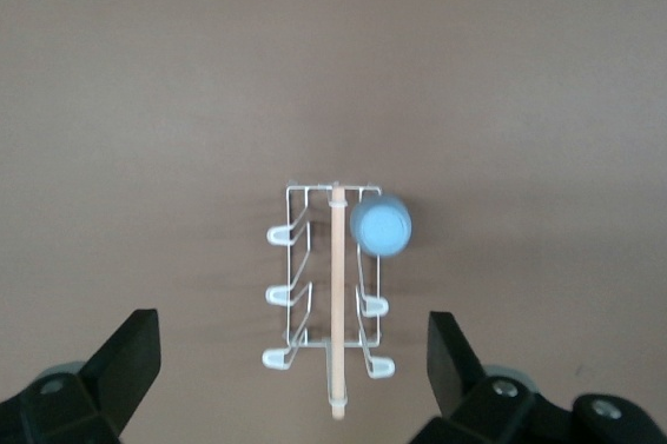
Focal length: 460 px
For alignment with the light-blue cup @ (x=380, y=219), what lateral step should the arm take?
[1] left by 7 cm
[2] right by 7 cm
[2] right by 7 cm
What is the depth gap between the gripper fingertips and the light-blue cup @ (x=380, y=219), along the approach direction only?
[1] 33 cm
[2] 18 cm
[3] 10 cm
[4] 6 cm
[1] 33 cm
